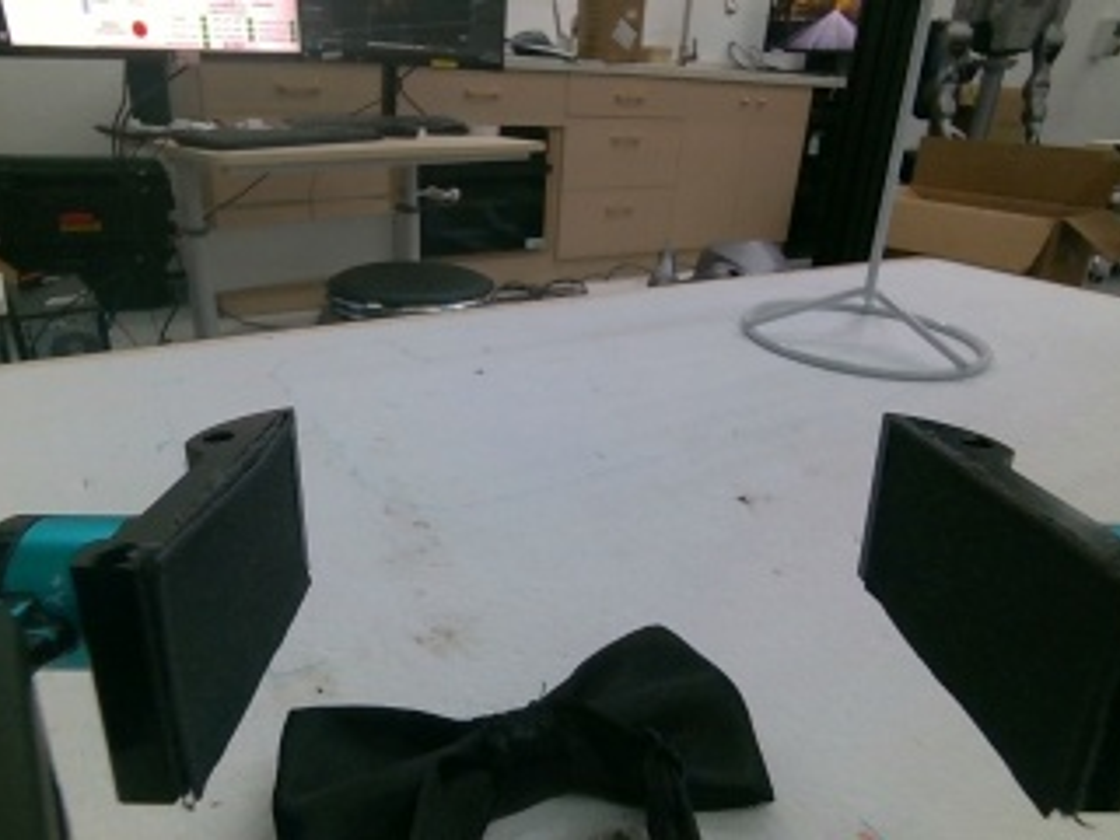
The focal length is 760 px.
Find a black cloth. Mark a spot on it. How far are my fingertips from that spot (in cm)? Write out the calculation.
Where the fingertips would meet: at (576, 470), depth ≈ 11.4 cm
Black cloth: at (638, 736), depth ≈ 14.6 cm
Ahead = object depth - fingertip depth = 14.6 - 11.4 = 3.2 cm
Right of the fingertips ≈ 1.5 cm
Down from the fingertips ≈ 5.4 cm
Straight-line distance = √(ahead² + right² + down²) = √(3.2² + 1.5² + 5.4²) = 6.5 cm
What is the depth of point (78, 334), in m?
1.404
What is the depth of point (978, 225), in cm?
183.1
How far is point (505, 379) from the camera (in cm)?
37.3
